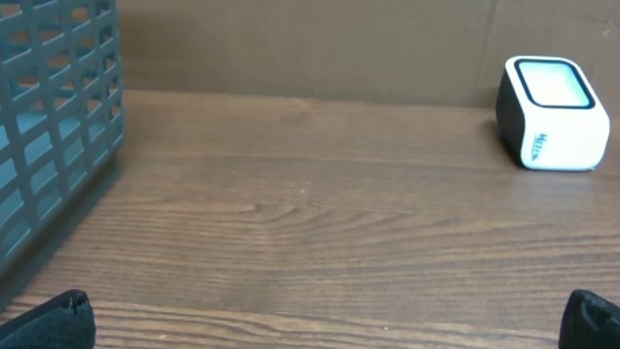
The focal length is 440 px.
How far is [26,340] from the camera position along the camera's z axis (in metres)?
0.08

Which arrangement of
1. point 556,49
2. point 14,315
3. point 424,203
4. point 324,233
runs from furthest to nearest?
point 556,49 > point 424,203 > point 324,233 > point 14,315

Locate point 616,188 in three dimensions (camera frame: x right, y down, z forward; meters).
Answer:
(0.315, 0.015, 0.443)

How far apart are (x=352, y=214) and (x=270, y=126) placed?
7.75 inches

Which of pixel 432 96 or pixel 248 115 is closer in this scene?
pixel 248 115

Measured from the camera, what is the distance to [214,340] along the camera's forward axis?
288 mm

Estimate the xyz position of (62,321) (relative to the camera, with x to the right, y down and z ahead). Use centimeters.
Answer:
(-4.7, 2.8, 8.6)

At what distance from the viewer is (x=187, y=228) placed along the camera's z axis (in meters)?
0.38

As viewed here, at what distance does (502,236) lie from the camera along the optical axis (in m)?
0.38

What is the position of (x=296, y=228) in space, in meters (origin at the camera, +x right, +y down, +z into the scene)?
(-0.011, 0.046, 0.383)

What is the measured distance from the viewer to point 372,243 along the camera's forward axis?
1.212ft

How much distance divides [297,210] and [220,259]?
0.09m

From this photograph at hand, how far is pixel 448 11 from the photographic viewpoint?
553 millimetres

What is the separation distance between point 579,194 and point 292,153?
299 mm

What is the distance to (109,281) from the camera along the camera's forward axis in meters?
0.33

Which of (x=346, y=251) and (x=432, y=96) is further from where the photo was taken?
(x=432, y=96)

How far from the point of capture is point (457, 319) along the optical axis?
304mm

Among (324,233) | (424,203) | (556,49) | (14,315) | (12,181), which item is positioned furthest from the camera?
(556,49)

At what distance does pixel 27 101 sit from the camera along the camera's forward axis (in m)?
0.28

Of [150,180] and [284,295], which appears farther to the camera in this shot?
[150,180]

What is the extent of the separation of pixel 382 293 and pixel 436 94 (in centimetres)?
37.3

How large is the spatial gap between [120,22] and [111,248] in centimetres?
38.5

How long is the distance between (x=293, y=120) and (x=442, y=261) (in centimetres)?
28.0
